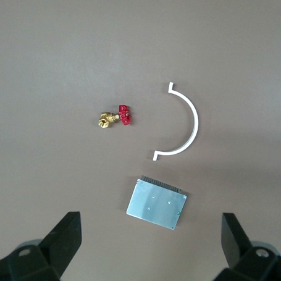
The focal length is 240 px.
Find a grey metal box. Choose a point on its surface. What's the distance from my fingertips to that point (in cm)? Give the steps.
Where the fingertips would meet: pixel (151, 226), depth ≈ 16.4 cm
Grey metal box: pixel (156, 202), depth ≈ 60.2 cm
Ahead = object depth − fingertip depth = 60.2 − 16.4 = 43.8 cm
Right of the fingertips ≈ -1.4 cm
Down from the fingertips ≈ 10.6 cm
Total distance = √(ahead² + right² + down²) = √(43.8² + (-1.4)² + 10.6²) = 45.1 cm
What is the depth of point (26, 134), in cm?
62.3
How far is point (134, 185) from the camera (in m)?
0.636
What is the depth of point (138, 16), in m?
0.578
